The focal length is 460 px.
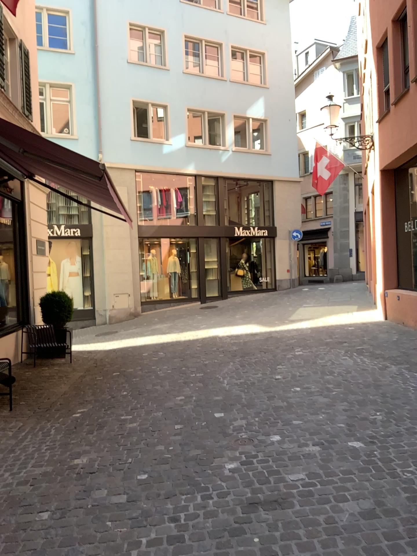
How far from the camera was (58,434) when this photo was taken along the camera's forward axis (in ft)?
13.7

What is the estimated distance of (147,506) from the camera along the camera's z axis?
270 centimetres

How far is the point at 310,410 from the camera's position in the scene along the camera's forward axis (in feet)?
13.7

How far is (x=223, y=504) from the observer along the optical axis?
2.64m

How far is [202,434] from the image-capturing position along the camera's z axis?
12.6 feet

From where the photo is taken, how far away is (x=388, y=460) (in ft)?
9.98

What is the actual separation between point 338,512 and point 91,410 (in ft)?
10.1

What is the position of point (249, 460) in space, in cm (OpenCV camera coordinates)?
(28, 127, 320)

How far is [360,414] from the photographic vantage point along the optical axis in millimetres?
3936

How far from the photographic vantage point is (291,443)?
3.45 meters

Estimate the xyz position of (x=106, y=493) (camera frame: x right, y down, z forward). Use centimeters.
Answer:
(-65, 136, 292)

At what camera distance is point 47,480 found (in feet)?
10.6

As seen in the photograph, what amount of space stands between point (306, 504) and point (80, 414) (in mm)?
2851

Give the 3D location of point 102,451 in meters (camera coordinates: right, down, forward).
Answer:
(-0.85, 1.38, 3.66)
